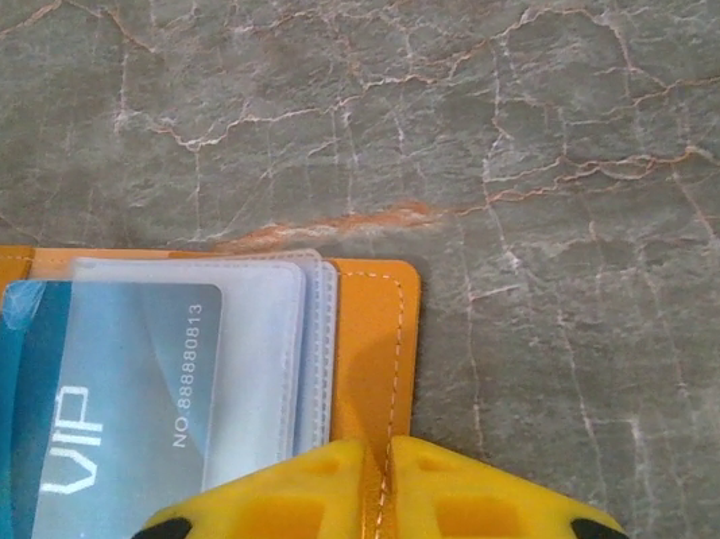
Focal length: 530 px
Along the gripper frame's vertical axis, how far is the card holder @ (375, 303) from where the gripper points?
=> up by 0.021 m
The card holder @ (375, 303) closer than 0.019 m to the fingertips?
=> no
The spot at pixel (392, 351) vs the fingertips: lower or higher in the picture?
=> higher
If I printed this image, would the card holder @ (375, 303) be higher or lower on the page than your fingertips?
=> higher
